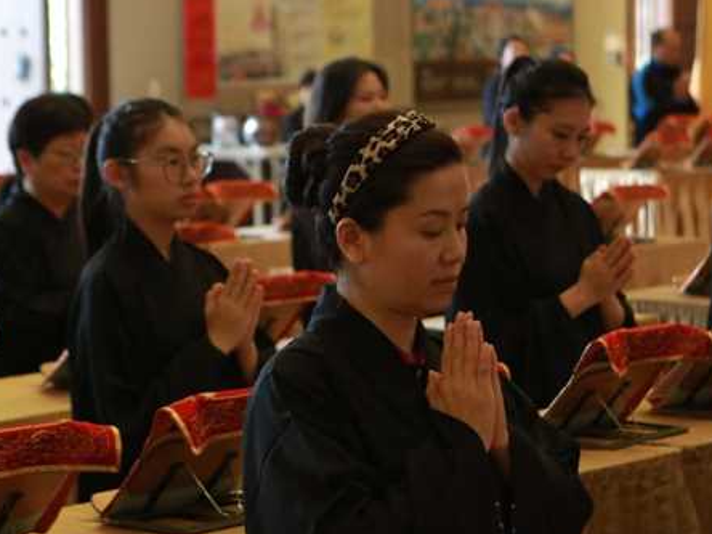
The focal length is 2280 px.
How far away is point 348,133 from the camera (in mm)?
2857

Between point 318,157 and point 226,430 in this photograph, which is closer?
point 318,157

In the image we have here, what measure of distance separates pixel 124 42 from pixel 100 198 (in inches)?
407

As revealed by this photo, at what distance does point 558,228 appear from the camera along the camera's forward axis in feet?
16.9

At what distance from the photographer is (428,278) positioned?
2.80 meters

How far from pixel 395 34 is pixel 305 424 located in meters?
14.5

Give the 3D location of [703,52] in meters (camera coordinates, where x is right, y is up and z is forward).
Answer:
(2.97, 1.84, 19.57)

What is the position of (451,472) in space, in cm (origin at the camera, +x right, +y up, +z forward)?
(12, -25, 275)

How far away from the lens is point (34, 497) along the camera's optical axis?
3455 mm

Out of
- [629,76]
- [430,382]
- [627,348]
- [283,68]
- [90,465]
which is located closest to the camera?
[430,382]

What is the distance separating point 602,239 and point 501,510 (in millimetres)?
2470

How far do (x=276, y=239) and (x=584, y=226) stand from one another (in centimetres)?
341

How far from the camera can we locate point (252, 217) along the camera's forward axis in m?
12.3

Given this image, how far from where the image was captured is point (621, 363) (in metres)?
4.29

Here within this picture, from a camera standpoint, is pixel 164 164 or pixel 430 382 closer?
pixel 430 382

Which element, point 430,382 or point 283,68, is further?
point 283,68

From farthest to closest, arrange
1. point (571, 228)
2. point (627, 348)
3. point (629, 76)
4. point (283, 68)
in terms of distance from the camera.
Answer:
1. point (629, 76)
2. point (283, 68)
3. point (571, 228)
4. point (627, 348)

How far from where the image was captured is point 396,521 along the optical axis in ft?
8.91

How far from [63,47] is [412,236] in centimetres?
1223

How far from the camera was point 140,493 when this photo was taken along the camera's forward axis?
3.71 m

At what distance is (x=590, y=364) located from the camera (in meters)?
4.28

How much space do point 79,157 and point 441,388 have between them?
3.40 metres

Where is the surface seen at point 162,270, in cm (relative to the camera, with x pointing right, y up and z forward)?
(-39, -1, 460)
